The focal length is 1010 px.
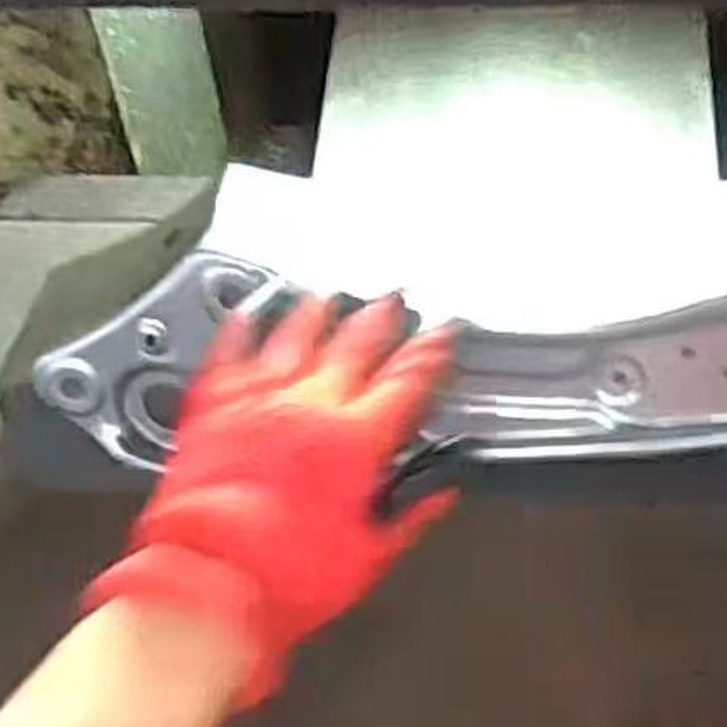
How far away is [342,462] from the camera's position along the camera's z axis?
1.091 feet

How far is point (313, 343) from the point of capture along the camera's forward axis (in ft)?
1.23

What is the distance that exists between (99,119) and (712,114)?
0.66 m

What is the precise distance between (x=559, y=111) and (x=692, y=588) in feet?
2.33

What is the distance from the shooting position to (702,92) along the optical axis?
1.15 metres

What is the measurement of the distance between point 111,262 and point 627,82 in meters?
0.79

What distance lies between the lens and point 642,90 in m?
1.14

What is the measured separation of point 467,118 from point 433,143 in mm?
70

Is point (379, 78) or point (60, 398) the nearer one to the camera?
point (60, 398)

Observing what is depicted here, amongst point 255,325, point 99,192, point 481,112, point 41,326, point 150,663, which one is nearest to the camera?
point 150,663

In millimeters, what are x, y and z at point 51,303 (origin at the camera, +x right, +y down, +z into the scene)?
(-167, -32, 562)

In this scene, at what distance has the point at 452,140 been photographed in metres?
1.03

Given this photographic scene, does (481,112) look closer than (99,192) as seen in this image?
No

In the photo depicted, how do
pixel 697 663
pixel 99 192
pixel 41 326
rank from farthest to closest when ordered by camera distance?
1. pixel 99 192
2. pixel 41 326
3. pixel 697 663

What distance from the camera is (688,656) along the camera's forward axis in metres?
0.49

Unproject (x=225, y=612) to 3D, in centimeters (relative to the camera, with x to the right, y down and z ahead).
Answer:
(-4.2, 7.6, 30.8)

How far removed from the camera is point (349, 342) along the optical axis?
37.8 centimetres

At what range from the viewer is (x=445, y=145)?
40.14 inches

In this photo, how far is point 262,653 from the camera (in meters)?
0.31

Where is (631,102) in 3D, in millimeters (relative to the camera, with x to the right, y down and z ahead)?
(298, -289, 1119)

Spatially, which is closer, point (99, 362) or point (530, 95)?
point (99, 362)

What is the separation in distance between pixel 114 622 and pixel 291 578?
5.4 cm

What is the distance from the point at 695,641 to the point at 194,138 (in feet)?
2.70
